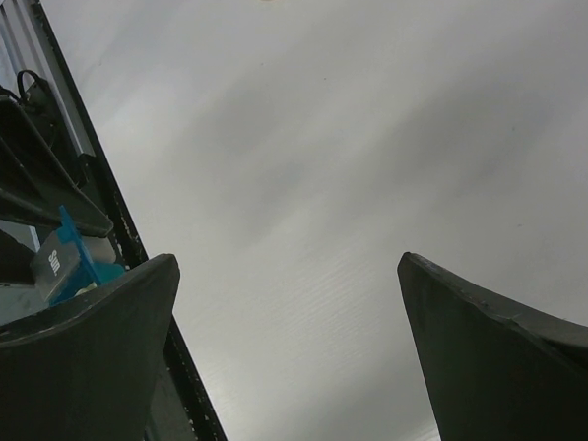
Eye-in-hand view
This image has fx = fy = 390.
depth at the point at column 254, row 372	35.7 centimetres
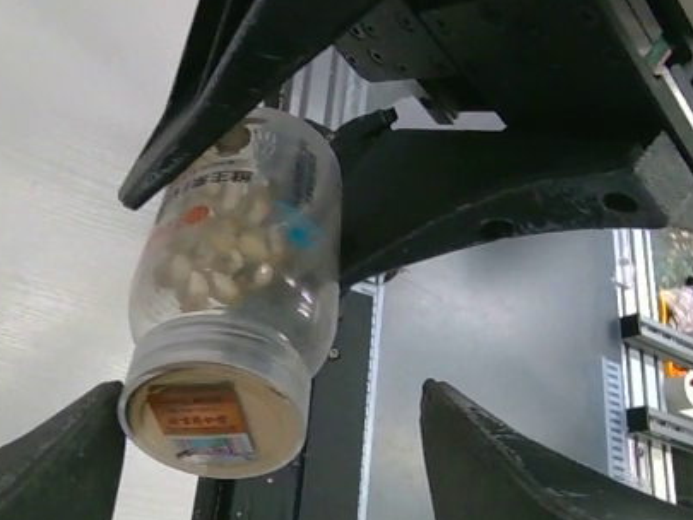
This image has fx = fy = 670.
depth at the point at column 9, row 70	51.9 centimetres
